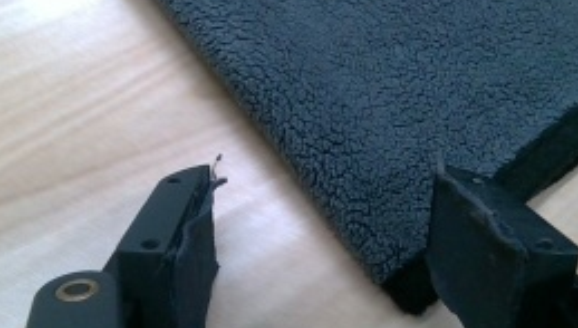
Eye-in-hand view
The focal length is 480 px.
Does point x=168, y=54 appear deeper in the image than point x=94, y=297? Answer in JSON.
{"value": true}
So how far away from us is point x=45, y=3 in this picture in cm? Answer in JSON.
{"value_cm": 13.9}
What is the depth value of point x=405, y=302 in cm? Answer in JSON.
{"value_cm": 10.1}
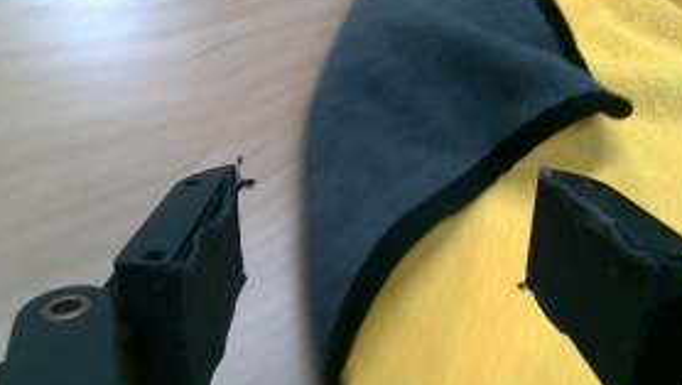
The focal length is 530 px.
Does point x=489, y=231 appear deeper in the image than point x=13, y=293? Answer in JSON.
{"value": true}
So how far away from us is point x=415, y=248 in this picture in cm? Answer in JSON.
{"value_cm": 18.0}
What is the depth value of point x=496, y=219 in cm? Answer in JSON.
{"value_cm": 19.3}
